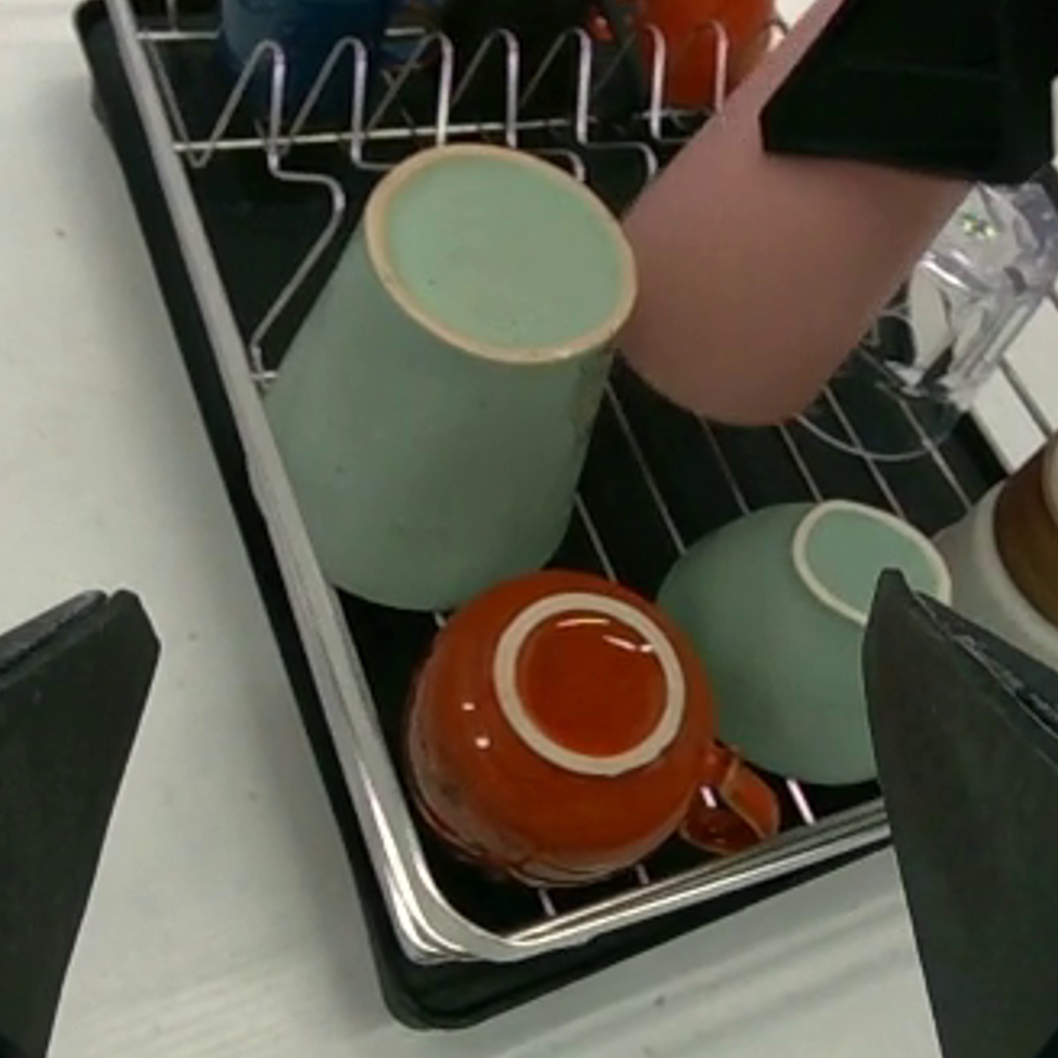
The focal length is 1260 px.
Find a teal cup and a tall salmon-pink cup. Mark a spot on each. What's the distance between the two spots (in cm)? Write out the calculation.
Teal cup: pixel (433, 395), depth ≈ 31.4 cm
Tall salmon-pink cup: pixel (772, 256), depth ≈ 34.6 cm
Gap across the image ≈ 9.8 cm
Depth gap = 34.6 - 31.4 = 3.2 cm
Distance = √(gap across the image² + depth gap²) = √(9.8² + 3.2²) = 10.3 cm
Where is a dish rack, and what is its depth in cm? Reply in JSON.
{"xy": [262, 185], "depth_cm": 49.4}
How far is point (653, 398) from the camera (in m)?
0.497
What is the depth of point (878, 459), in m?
0.497
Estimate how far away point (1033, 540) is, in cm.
37.7
